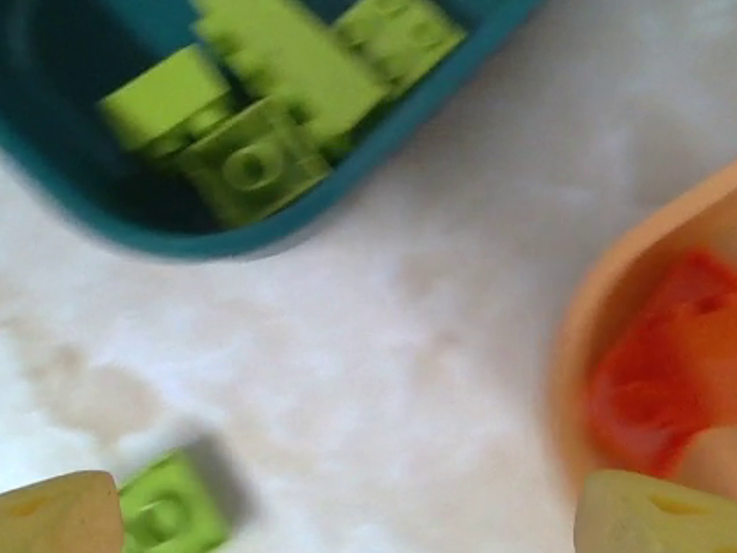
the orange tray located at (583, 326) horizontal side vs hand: right
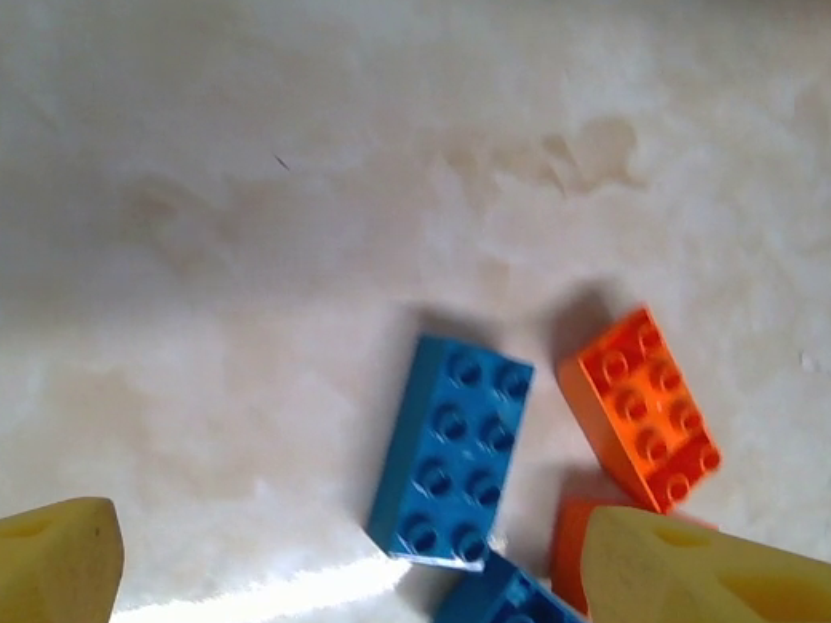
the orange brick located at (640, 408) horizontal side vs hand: right
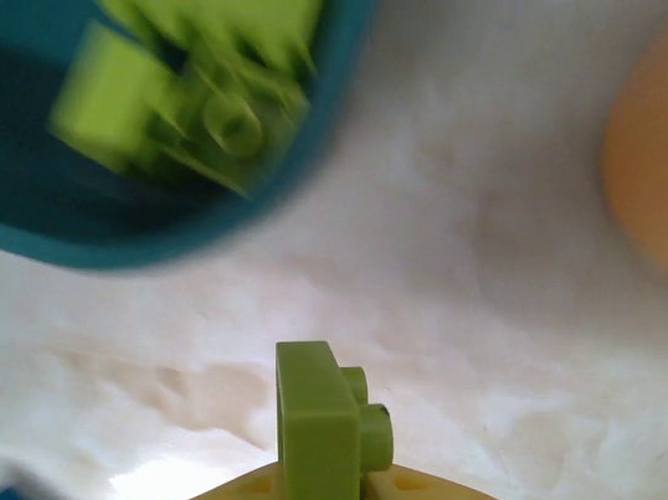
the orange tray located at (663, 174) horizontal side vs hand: right
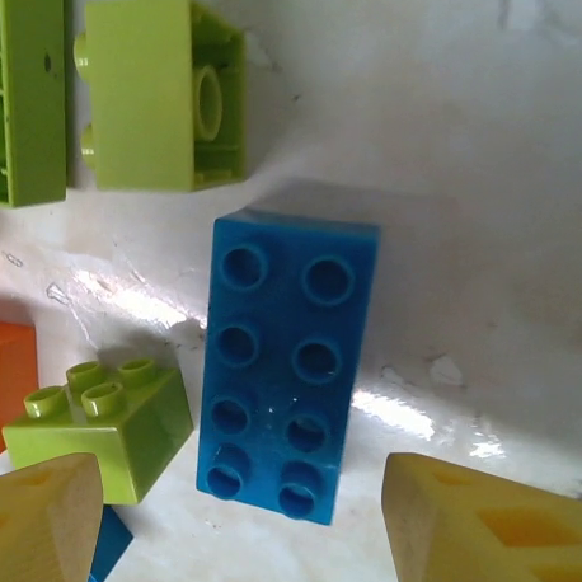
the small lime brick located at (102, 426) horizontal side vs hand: left
